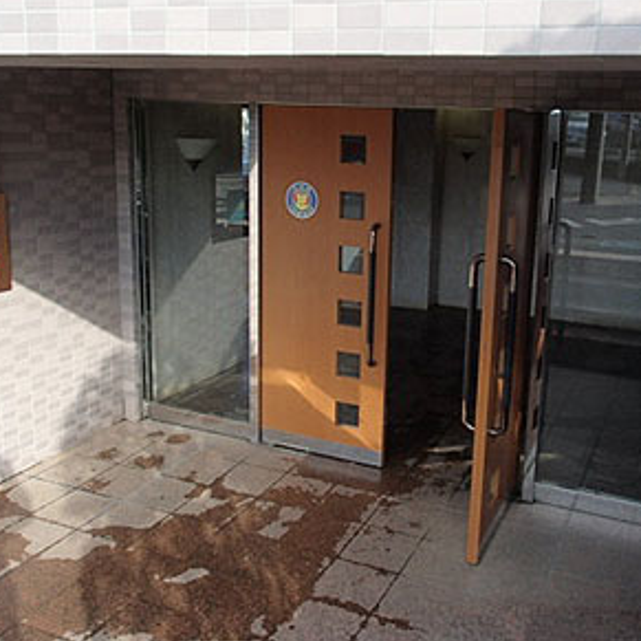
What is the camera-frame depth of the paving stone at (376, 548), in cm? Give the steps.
Opposite edges: (342, 550), (415, 550)
Physical size parallel to the image plane ≈ 33.8 cm
Size in pixels = 415 - 342 = 73 px
Focal length ≈ 760 px
Distance from the camera = focal length × physical size / size in pixels = 760 × 33.8 / 73 = 351.9 cm
